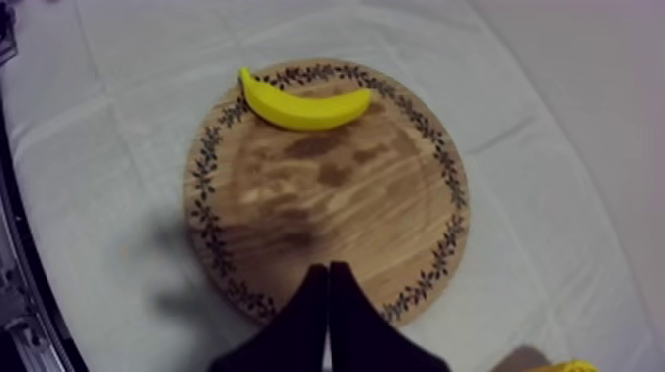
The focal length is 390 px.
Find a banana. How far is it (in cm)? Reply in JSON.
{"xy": [296, 113], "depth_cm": 37.8}
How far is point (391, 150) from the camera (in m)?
0.43
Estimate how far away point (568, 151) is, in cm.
52.0
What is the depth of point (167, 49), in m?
0.40
